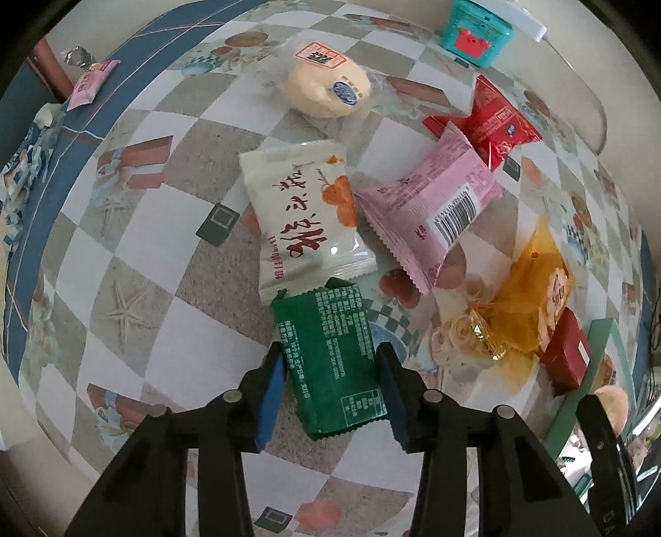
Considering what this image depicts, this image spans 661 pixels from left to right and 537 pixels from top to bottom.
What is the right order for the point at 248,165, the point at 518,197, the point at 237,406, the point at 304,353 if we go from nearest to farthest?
the point at 237,406 < the point at 304,353 < the point at 248,165 < the point at 518,197

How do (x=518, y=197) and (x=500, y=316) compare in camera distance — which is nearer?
(x=500, y=316)

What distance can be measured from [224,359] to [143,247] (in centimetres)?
9.3

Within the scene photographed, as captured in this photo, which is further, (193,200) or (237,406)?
(193,200)

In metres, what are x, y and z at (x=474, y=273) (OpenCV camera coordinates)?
(0.097, -0.007, 0.150)

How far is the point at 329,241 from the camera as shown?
124mm

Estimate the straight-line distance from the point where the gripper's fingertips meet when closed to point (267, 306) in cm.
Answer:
4.1

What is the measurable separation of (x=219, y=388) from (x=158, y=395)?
4.7 cm

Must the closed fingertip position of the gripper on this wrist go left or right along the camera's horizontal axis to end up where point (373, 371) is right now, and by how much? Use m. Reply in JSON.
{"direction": "right", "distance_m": 0.020}

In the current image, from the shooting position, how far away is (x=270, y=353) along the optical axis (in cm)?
10.6

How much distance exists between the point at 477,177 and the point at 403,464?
18.4 cm

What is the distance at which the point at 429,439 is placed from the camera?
0.06m

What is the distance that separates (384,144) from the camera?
0.516 feet

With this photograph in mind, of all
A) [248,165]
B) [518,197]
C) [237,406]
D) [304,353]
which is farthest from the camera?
[518,197]

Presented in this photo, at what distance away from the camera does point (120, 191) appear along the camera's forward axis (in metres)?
0.14

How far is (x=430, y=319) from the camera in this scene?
0.468 ft

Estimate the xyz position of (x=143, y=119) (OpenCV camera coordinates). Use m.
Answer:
(-0.170, -0.150, 0.147)

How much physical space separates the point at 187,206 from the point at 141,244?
42 millimetres

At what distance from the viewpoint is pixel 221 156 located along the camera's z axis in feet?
0.48

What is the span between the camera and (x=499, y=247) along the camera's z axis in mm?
154

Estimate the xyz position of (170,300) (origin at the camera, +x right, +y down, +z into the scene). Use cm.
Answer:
(-9.6, 1.0, 13.2)

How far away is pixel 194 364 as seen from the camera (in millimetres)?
128

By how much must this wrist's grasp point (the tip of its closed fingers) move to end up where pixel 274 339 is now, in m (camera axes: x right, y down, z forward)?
(-0.030, -0.004, 0.004)

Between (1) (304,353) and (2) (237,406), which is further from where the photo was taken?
(1) (304,353)

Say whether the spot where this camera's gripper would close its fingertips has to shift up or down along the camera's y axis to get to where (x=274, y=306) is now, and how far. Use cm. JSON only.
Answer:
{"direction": "up", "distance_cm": 2.5}

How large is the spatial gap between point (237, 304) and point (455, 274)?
0.13 metres

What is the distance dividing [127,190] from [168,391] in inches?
5.87
